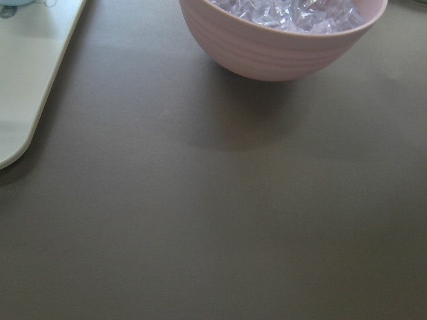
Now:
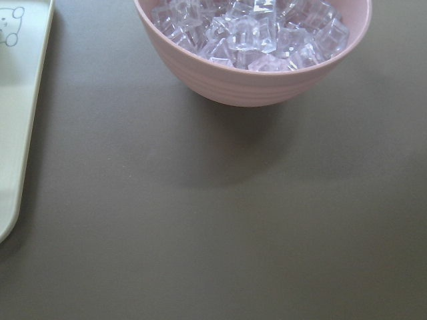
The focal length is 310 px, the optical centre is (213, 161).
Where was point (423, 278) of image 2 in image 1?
out of view
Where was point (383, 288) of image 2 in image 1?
[392, 283]
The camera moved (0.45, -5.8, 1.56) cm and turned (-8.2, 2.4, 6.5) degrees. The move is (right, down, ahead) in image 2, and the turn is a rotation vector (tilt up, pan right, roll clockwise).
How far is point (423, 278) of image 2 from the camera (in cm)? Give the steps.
Same point in image 1: out of view, so can't triangulate
Depth by eye ~ 25.9 cm
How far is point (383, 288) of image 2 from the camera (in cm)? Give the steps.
Same point in image 1: (392, 283)
Lens distortion: small
Without the rotation = (392, 283) rotated by (8.2, -2.4, -6.5) degrees = (378, 213)
Parallax in y = 213 - 288 = -75 px
Pixels from centre = 213 - 161 = 52 px
Depth = (focal length * move down - pixels from centre * move ahead) / parallax = (310 * (-5.8) - 52 * 1.56) / (-75) = (-1798 - 81.12) / (-75) = -1879.12 / (-75) = 25.1 cm
